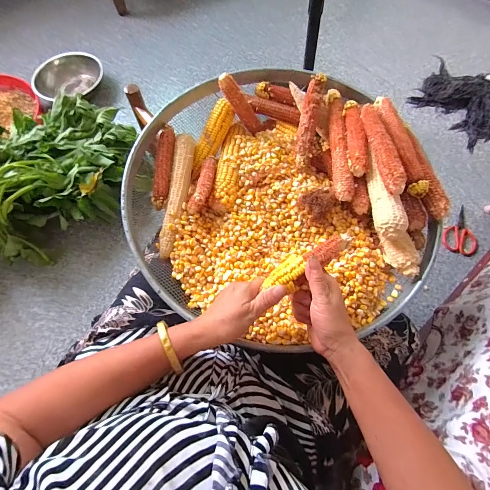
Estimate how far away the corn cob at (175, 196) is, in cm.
50.0
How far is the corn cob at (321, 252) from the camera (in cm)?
37.3
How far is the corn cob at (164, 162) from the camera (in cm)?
50.1
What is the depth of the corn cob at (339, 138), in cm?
50.1
